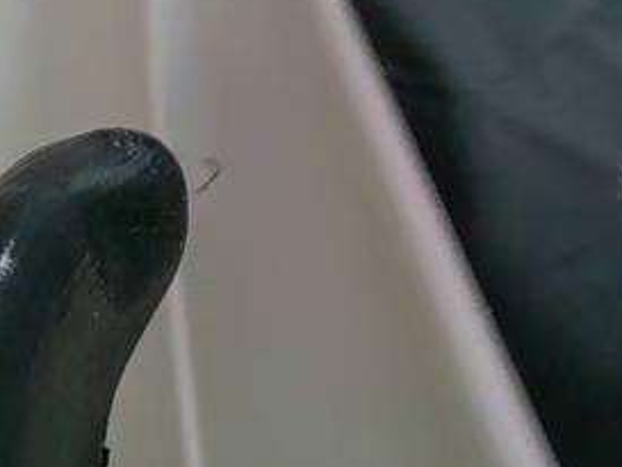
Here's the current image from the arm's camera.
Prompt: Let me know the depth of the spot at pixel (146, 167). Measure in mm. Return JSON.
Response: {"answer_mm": 92}

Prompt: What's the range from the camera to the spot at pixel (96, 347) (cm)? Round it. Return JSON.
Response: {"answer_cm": 8}

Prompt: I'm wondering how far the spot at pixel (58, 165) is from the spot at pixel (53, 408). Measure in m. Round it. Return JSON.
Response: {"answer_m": 0.02}

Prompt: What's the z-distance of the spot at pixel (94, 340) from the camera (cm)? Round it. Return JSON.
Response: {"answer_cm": 8}

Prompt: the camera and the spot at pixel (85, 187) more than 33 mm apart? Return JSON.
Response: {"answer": true}

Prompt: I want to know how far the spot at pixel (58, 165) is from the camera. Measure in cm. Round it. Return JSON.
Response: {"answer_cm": 8}

